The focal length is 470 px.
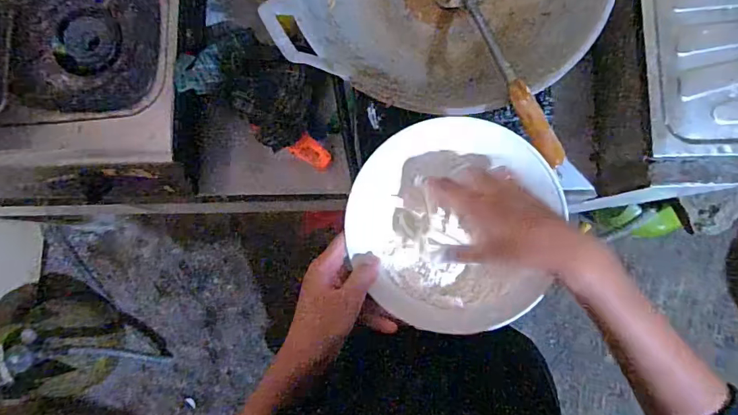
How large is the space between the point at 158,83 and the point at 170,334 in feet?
2.918

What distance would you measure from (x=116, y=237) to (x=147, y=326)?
0.275 meters

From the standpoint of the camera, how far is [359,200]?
1.384 ft

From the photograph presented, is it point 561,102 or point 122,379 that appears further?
point 122,379

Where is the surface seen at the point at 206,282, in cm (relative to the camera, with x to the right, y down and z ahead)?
(-46.7, 21.6, 134.6)

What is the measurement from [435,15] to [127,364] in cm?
123.4

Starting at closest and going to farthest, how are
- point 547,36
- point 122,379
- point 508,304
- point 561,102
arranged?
point 508,304 → point 547,36 → point 561,102 → point 122,379

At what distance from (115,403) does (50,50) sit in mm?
991

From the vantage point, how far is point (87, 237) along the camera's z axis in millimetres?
1364

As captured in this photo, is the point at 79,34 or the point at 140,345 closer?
the point at 79,34

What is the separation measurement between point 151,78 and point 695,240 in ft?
4.405

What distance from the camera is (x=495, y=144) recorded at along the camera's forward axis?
42.6 cm

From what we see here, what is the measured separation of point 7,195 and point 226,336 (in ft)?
2.096

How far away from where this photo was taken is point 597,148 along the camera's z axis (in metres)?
0.745

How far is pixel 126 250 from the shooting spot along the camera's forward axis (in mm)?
1368

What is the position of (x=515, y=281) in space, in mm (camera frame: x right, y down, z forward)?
(133, 68, 427)

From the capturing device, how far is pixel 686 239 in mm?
1260

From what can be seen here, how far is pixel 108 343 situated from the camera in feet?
4.217

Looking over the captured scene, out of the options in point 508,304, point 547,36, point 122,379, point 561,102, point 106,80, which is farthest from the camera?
point 122,379

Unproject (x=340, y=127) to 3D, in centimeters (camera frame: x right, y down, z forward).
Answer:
(-4.6, -12.7, 74.9)

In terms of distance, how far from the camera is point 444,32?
64.4 cm

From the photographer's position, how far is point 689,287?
130.1 centimetres

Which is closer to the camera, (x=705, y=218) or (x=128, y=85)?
(x=128, y=85)
